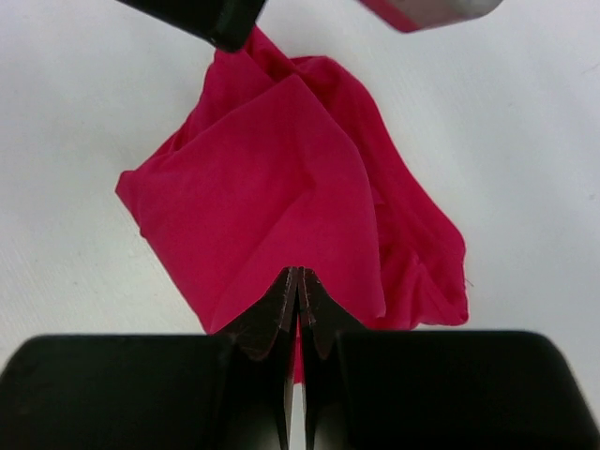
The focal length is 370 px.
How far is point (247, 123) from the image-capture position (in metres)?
0.273

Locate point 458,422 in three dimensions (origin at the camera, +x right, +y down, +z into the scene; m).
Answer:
(0.013, 0.016, 0.029)

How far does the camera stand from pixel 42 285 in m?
0.317

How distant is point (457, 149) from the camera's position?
0.983 ft

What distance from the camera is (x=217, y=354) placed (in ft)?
0.107

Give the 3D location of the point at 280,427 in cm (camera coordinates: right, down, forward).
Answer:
(-0.3, 3.6, 6.4)

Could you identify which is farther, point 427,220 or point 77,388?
point 427,220

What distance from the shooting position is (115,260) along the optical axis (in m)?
0.314

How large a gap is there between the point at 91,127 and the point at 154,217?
0.108 meters

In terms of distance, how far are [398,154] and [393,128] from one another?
0.023 m

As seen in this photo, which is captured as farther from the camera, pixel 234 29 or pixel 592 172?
pixel 592 172

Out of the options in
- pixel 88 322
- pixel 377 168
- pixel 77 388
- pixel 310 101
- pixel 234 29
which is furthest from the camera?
pixel 88 322

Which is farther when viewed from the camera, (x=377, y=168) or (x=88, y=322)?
(x=88, y=322)

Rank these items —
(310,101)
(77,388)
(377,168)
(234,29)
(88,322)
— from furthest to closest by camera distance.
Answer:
(88,322), (377,168), (310,101), (234,29), (77,388)

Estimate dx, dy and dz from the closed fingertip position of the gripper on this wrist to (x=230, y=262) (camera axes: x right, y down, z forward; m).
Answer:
(-0.049, 0.007, 0.120)

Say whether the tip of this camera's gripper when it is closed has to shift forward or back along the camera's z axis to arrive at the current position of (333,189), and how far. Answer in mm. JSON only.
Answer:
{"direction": "forward", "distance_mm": 112}

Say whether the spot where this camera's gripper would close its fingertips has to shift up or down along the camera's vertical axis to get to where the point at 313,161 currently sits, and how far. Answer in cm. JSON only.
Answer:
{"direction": "up", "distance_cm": 6.6}

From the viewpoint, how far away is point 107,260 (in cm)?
31.4

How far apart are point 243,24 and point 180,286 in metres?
0.220

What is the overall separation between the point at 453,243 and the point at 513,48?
16.6 cm

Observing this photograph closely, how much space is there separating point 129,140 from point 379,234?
0.726ft

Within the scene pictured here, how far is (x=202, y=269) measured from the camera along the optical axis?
27.4cm

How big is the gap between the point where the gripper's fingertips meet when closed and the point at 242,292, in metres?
0.118

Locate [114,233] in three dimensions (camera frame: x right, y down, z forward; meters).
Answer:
(-0.155, 0.009, 0.313)

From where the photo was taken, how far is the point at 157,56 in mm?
309

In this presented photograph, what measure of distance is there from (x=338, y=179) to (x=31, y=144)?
267mm

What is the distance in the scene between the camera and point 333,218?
0.260 metres
